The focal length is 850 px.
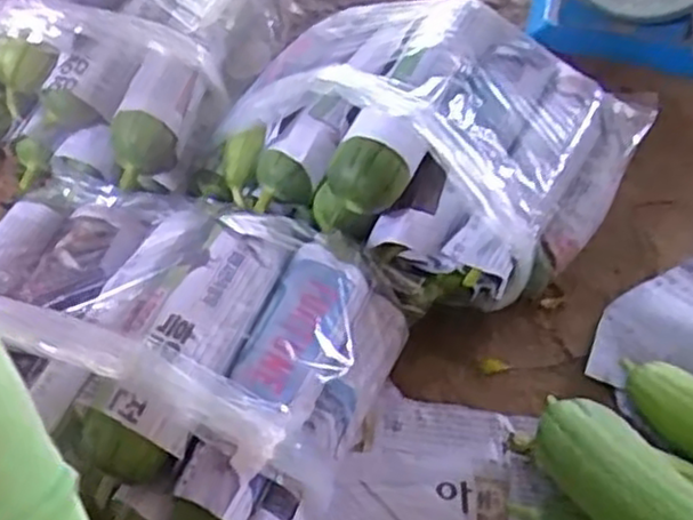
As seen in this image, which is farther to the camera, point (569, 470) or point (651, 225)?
point (651, 225)

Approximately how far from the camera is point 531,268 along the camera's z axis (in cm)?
63.8

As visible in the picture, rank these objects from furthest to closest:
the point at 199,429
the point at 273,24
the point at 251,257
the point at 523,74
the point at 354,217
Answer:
the point at 273,24, the point at 523,74, the point at 354,217, the point at 251,257, the point at 199,429

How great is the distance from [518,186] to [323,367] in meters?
0.21

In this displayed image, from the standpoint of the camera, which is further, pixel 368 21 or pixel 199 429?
pixel 368 21

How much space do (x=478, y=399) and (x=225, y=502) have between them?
8.84 inches

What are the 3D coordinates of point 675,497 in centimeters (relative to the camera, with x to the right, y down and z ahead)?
(17.4, 12.6, 45.2)

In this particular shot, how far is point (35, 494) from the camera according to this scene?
346 millimetres

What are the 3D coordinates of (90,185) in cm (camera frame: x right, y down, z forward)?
(-21.9, -6.3, 72.0)

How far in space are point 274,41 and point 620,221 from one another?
0.39 meters

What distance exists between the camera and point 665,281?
709 mm

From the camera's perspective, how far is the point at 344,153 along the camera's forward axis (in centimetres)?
61.4

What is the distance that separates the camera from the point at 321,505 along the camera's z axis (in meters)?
0.54

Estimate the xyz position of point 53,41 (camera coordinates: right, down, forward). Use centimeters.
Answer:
(-24.6, -18.3, 70.5)

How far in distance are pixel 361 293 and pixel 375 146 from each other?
103 millimetres

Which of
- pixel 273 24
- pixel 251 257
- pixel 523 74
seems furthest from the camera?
pixel 273 24

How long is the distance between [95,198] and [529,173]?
360 millimetres

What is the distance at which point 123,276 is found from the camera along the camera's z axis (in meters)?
0.58

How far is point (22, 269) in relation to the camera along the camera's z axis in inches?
24.80

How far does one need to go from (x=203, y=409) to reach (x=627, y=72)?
2.022 feet

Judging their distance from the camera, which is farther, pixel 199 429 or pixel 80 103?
pixel 80 103

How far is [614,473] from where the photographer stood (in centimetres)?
48.4

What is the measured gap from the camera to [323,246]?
23.35 inches
